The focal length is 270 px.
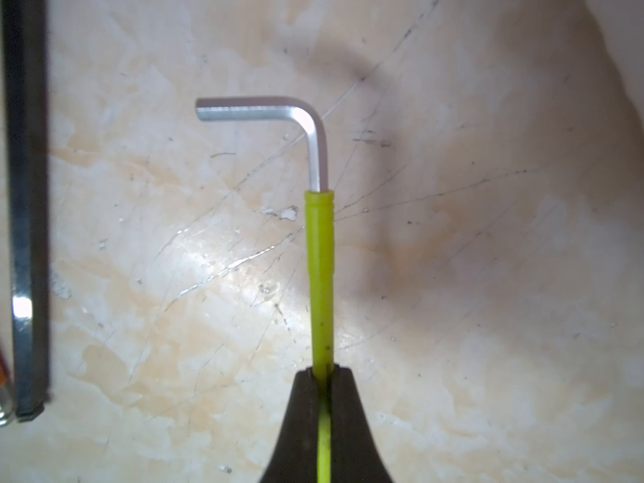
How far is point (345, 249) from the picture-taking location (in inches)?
4.64

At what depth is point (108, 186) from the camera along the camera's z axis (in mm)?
116

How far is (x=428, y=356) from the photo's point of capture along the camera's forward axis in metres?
0.129

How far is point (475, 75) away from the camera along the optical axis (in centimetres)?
10.0

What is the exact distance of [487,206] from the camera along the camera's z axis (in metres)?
0.111

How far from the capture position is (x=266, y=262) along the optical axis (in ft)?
0.395

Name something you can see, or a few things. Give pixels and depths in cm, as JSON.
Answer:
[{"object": "green-sleeved hex key", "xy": [321, 259], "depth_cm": 7.6}]

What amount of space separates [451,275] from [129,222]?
144 millimetres

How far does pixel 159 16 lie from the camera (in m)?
0.099

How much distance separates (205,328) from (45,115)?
0.106m

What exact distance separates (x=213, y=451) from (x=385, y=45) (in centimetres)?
19.9

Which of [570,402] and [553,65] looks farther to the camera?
[570,402]

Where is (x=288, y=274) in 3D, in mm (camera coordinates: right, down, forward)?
(-15, 14, 122)

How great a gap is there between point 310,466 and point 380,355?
0.239 ft

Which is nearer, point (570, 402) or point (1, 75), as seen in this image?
point (1, 75)

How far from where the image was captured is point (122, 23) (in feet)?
0.329

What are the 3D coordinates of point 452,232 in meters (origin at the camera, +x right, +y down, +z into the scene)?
(0.055, -0.004, 0.114)
